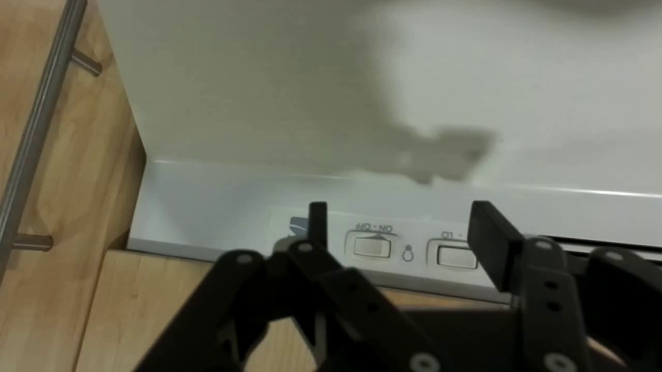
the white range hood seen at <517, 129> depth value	17.4cm
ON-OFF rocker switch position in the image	<372, 247>
